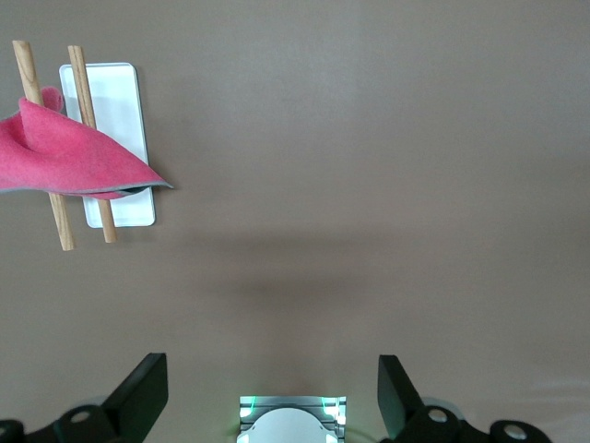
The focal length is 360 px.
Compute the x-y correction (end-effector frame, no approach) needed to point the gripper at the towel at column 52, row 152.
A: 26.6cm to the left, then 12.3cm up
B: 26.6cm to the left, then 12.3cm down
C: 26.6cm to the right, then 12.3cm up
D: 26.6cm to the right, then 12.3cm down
A
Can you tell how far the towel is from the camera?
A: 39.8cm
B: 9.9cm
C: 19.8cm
A
